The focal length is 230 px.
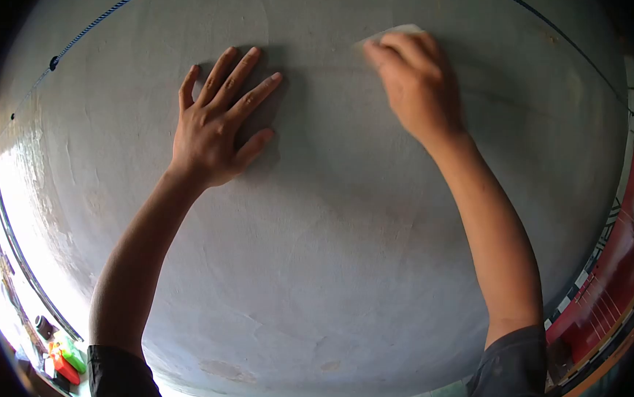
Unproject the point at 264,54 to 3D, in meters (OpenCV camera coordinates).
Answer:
(-0.062, -0.169, 0.219)

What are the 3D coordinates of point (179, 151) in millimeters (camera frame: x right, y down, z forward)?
(-168, -57, 233)

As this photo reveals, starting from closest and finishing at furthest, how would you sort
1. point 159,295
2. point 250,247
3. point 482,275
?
point 482,275 → point 250,247 → point 159,295

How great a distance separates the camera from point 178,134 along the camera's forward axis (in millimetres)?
233

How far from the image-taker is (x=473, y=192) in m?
0.197

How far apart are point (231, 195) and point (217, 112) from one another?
12.2 cm

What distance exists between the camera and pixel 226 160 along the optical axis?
247 mm

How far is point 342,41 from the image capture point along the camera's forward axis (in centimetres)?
21.8

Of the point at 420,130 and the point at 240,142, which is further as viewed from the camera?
the point at 240,142

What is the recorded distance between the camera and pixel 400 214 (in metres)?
0.326

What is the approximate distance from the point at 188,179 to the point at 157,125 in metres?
0.109

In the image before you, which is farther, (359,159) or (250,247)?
(250,247)

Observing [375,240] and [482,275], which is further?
[375,240]

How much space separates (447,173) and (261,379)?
899 millimetres

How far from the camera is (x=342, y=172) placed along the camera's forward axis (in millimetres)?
291

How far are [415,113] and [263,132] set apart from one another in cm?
17.3

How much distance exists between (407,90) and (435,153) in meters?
0.078

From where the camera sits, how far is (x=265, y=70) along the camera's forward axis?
0.746 ft

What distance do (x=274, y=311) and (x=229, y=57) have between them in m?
0.451

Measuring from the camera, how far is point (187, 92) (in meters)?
0.218

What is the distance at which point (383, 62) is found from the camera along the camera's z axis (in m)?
0.200

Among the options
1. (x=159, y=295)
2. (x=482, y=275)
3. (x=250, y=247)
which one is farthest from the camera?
(x=159, y=295)

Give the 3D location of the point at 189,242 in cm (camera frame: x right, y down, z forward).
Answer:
(-21.7, 7.5, 33.4)
